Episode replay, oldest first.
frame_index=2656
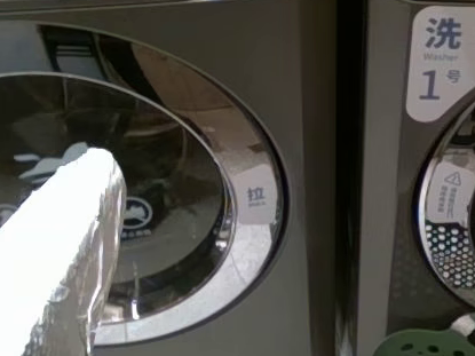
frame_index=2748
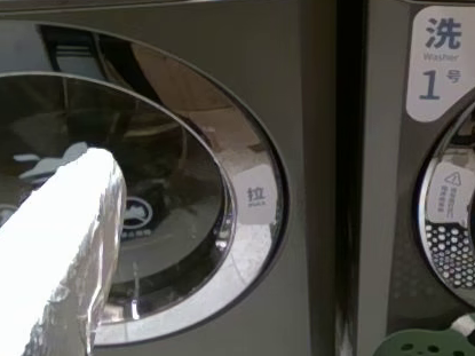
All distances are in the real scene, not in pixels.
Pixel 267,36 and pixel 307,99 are 4.0 inches apart.
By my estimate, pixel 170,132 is 34.9 inches from the camera.
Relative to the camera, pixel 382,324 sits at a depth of 44.3 inches.
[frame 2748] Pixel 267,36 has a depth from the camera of 31.1 inches.
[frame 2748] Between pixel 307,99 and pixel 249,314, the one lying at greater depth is pixel 249,314.
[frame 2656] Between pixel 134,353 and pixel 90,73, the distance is 20.2 inches.
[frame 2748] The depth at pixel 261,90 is 33.1 inches.
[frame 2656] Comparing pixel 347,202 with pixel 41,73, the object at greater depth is pixel 347,202.
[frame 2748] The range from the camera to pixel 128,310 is 43.4 inches.
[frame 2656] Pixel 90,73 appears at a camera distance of 32.4 inches.
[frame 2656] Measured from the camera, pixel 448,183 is 35.1 inches away.
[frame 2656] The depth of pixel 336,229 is 41.7 inches.
